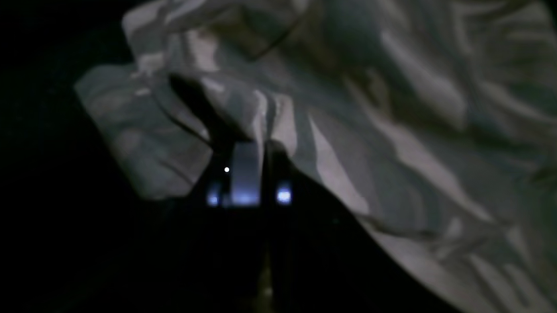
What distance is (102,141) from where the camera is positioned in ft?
0.501

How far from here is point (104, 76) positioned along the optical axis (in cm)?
16.2

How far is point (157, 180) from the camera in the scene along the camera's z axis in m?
0.145

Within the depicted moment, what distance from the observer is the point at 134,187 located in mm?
147

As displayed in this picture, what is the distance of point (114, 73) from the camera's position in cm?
16.2
